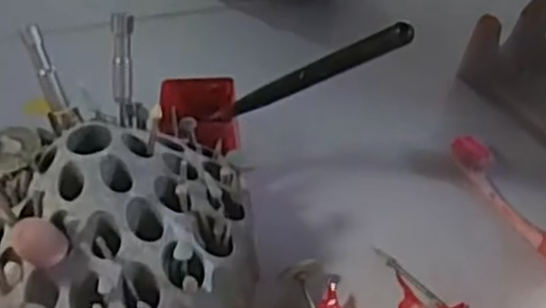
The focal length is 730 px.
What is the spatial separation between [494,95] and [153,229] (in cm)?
22.3

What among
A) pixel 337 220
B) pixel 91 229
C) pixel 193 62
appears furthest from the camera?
pixel 193 62

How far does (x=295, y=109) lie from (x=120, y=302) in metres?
0.174

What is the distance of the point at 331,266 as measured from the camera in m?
0.331

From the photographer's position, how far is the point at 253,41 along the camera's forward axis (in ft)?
1.537

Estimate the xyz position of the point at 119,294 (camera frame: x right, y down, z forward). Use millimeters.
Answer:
(-52, 49, 263)

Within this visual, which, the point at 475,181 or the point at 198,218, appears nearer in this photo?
the point at 198,218

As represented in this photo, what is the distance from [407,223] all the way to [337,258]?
0.131 ft

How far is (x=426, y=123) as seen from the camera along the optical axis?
394 millimetres

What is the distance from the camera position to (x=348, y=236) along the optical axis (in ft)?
1.129

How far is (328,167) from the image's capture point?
376 millimetres

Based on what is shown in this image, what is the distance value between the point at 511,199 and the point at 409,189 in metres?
0.052

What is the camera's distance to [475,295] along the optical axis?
315mm

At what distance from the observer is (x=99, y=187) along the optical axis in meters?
0.264

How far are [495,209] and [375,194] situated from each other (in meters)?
0.060

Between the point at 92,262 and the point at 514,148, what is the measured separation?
226 mm

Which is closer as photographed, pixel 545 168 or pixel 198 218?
pixel 198 218

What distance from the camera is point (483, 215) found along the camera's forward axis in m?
0.344

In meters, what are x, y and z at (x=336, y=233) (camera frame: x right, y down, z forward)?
(0.030, 0.038, 0.345)

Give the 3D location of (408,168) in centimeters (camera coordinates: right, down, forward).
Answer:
(7.0, 0.7, 37.3)

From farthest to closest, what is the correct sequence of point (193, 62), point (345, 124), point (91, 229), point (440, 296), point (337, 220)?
point (193, 62)
point (345, 124)
point (337, 220)
point (440, 296)
point (91, 229)

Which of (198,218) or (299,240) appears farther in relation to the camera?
(299,240)

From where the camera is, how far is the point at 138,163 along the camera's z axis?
0.272 m
